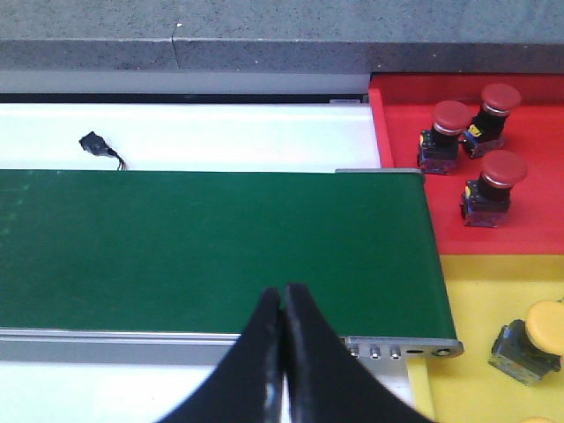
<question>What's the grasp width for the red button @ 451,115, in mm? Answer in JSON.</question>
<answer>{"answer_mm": 36}</answer>
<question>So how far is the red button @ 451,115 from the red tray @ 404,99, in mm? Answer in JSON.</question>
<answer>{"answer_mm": 122}</answer>
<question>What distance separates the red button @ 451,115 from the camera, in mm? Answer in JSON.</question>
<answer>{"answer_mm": 420}</answer>
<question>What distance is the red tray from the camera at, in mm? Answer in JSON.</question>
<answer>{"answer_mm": 534}</answer>
